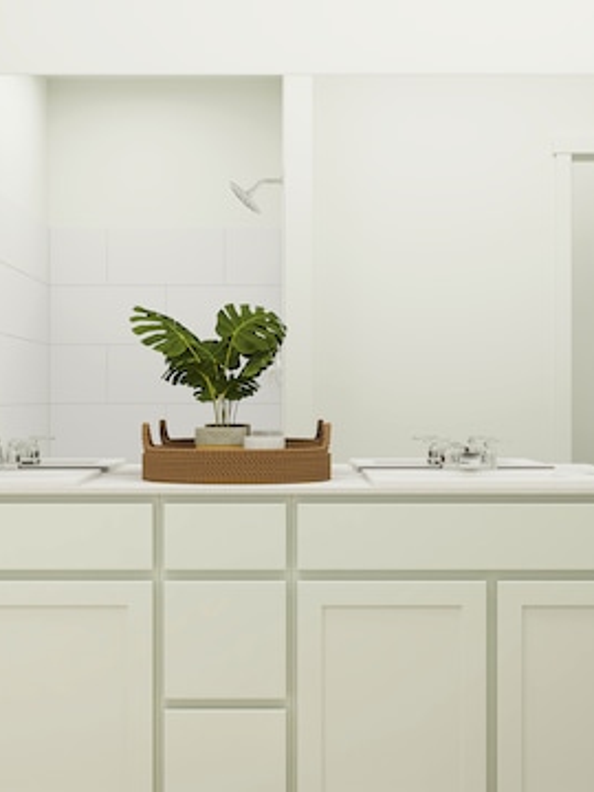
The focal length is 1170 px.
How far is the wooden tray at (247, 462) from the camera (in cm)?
236.3
